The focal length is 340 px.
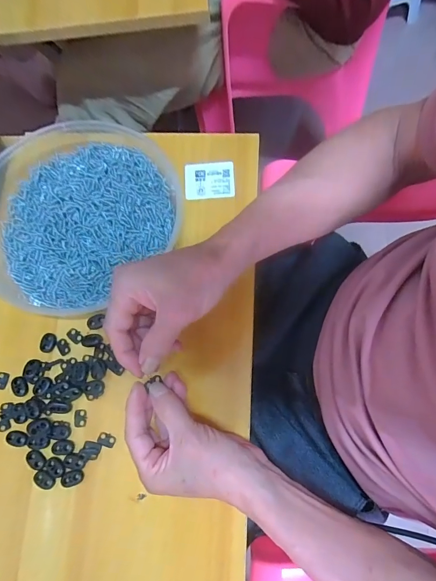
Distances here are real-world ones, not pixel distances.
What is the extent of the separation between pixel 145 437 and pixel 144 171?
0.970 feet

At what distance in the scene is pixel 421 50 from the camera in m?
1.227

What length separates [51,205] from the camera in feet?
1.353

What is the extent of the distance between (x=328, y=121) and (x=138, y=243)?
26.92 inches

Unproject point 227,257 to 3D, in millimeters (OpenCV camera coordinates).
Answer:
(11, -22, 296)

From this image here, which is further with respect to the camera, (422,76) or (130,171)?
(422,76)

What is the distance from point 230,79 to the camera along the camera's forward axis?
747mm

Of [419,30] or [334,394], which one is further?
[419,30]

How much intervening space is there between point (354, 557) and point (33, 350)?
380 mm

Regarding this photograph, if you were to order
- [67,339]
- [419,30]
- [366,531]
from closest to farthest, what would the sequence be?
[366,531], [67,339], [419,30]

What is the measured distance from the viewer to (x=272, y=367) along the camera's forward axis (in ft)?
1.273

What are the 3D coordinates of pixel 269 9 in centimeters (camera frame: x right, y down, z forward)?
(8.8, -40.4, 60.9)

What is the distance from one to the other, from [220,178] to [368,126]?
6.90 inches

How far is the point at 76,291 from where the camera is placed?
388 mm

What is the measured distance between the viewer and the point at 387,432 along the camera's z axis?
9.75 inches

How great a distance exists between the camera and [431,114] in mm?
289

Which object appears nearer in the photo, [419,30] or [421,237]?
[421,237]

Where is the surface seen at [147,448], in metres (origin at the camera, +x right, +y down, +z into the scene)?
(-0.058, 0.136, 0.268)

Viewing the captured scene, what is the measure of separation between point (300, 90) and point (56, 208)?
0.604 meters

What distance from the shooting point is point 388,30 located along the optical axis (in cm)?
122.1

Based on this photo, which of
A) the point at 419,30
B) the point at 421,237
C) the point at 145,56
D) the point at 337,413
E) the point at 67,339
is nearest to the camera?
the point at 337,413

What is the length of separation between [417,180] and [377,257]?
0.090 metres

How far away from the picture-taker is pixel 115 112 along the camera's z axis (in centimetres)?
77.6
